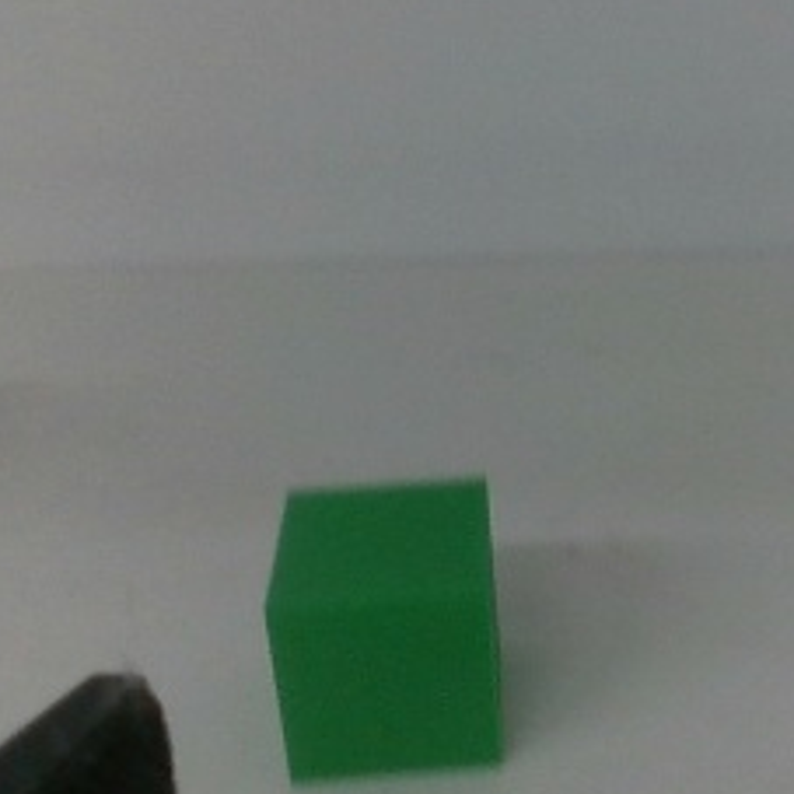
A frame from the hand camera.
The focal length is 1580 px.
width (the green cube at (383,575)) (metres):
0.050
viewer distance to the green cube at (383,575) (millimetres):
364
